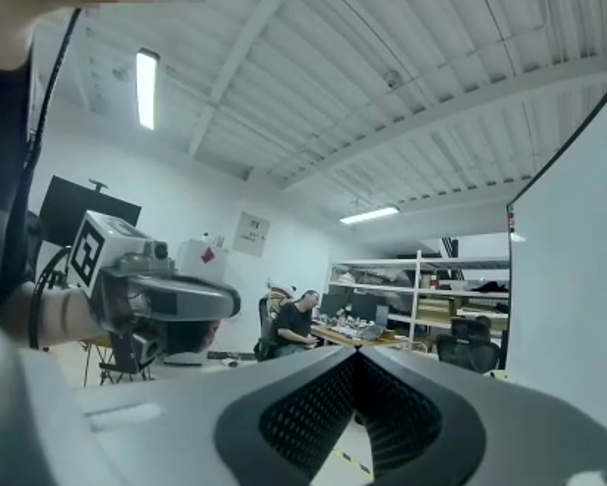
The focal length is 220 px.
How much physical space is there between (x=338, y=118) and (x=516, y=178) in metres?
2.247

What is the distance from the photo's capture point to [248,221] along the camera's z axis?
3.321 metres

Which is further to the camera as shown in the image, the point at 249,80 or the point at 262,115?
the point at 262,115

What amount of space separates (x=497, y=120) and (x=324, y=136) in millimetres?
1733

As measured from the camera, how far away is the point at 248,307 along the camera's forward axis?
3.192 metres

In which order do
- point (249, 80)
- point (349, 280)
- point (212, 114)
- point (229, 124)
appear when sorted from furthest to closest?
point (349, 280) → point (229, 124) → point (212, 114) → point (249, 80)

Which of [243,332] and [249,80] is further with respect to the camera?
[243,332]

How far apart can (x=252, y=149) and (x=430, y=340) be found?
3391 mm

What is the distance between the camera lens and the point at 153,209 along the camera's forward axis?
277.7cm

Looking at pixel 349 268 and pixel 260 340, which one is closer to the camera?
pixel 260 340

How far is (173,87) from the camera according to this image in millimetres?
2000

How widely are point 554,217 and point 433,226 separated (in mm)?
3150

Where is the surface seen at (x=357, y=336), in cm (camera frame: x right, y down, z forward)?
(56.2, 104.3, 231.1)

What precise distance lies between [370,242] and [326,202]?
1237 mm

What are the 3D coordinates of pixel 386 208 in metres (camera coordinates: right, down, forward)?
(1.081, -0.461, 2.760)

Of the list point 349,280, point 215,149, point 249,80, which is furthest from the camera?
point 349,280

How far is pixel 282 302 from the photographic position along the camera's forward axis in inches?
95.51

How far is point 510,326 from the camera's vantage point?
61.2 cm

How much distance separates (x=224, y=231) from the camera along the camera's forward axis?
3.186 m

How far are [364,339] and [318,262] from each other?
1.871 meters

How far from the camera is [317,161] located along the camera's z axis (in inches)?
111.63

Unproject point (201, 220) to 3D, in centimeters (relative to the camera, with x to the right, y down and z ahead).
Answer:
(-141.3, -30.5, 305.7)

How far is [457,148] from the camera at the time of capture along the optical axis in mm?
1815
